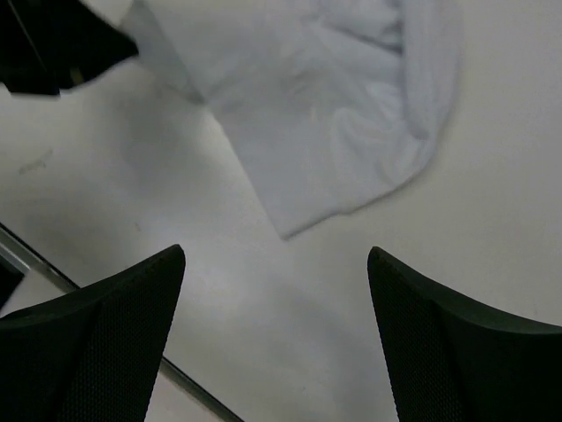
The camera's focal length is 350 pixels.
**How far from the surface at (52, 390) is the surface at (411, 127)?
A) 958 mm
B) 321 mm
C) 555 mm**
B

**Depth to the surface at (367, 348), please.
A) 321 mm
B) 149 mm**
A

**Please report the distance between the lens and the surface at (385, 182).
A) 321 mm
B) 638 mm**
A

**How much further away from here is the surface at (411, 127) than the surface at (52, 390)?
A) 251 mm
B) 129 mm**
A

